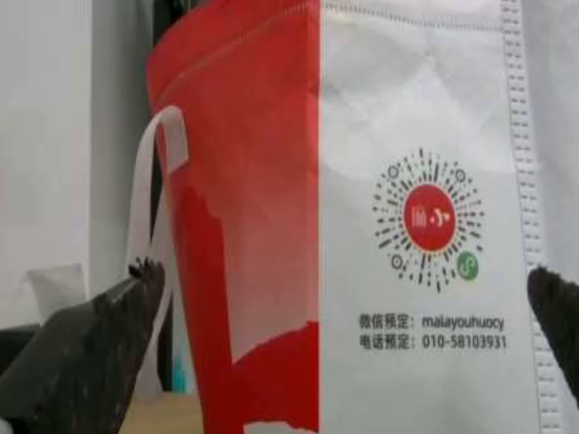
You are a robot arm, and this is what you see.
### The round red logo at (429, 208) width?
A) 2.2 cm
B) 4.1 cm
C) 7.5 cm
A)

